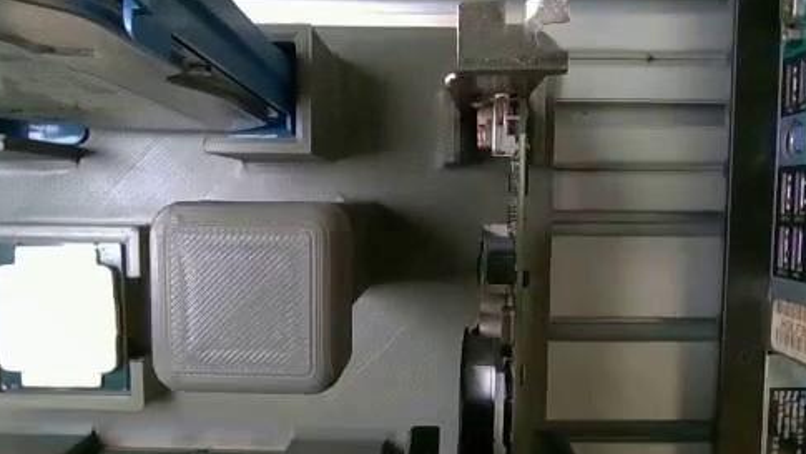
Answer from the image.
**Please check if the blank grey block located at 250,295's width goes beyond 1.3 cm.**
Yes

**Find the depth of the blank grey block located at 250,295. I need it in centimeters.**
9.5

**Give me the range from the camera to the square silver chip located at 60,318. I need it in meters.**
0.224

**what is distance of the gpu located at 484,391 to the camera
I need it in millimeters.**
164

